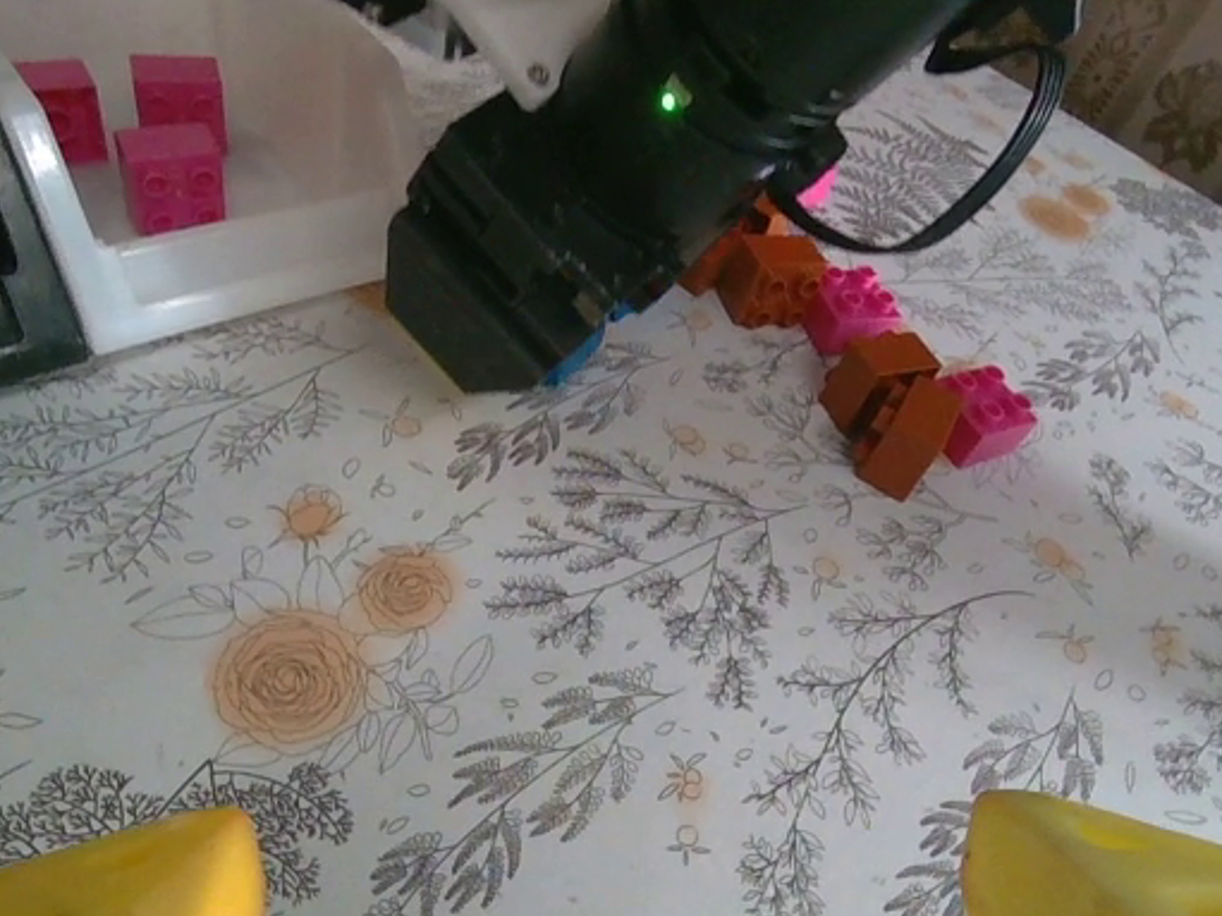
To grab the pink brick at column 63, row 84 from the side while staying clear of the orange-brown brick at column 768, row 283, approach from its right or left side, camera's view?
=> left
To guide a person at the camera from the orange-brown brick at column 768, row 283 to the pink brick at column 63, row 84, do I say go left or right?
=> left
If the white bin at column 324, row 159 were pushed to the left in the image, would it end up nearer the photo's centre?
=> no
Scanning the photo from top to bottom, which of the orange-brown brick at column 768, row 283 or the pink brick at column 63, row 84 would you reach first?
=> the pink brick
